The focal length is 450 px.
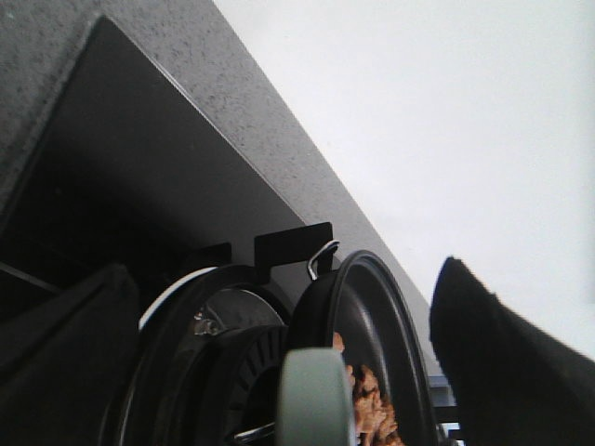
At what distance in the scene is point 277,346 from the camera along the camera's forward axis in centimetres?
21.9

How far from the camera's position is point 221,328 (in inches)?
9.32

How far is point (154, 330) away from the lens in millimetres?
197

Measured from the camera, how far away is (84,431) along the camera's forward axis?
0.277 ft

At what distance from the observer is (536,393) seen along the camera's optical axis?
72mm

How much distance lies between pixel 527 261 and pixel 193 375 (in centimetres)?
56.3

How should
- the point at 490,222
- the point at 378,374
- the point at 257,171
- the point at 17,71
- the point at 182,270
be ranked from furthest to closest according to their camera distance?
the point at 490,222 → the point at 257,171 → the point at 378,374 → the point at 182,270 → the point at 17,71

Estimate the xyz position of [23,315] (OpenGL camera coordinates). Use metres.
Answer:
(-0.046, -0.019, -0.077)

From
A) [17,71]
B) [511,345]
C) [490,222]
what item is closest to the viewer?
[511,345]

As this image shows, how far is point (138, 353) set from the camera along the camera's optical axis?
188 millimetres

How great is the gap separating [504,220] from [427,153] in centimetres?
16.6

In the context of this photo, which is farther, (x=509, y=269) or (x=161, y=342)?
(x=509, y=269)

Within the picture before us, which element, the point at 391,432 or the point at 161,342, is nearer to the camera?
the point at 161,342

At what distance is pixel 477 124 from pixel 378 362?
0.796 ft

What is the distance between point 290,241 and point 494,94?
0.771 feet

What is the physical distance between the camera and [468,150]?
1.464ft

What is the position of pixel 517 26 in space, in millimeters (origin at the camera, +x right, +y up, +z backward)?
(158, 126, -331)

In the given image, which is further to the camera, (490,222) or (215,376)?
(490,222)

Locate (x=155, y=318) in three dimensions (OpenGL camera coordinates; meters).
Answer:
(-0.063, -0.051, -0.203)

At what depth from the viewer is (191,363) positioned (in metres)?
0.207

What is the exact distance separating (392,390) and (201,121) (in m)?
0.206

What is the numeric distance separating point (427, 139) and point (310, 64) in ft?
0.463

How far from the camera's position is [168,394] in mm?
189
